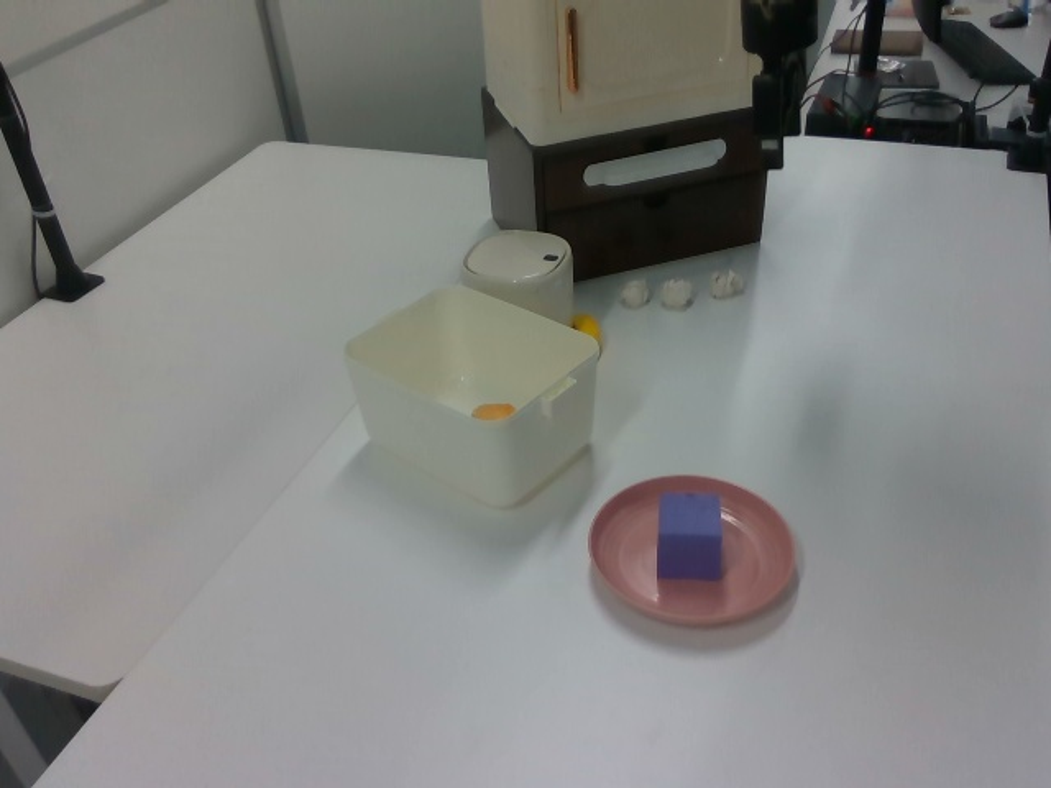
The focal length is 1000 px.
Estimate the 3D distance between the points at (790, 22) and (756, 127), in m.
0.103
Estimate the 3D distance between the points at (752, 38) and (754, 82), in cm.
4.9
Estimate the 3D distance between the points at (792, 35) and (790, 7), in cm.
2.6
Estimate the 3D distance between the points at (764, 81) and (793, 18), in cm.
6.4
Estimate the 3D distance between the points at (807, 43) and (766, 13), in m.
0.052
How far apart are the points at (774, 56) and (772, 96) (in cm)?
4.3
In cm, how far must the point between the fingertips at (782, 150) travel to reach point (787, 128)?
4.4
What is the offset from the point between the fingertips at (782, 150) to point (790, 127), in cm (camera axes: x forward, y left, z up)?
2.6, -1.6, 3.2
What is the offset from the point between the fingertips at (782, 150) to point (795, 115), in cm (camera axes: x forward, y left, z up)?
1.7, -1.9, 4.2
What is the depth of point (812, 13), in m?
0.984
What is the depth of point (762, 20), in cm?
98.3
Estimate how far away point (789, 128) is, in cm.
111.7
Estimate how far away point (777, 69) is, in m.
1.002
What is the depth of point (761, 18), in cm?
98.3
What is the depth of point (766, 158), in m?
1.043
